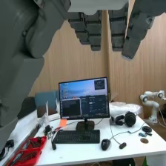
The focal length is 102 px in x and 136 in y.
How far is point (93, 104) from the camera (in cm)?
108.2
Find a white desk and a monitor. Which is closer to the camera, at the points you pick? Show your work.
White desk: pixel (78, 152), depth ~ 80.0 cm
Monitor: pixel (84, 101), depth ~ 110.0 cm
Comparison: 80.0 < 110.0
Closer to the camera: white desk
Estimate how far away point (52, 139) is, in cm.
100.2
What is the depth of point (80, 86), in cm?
111.0
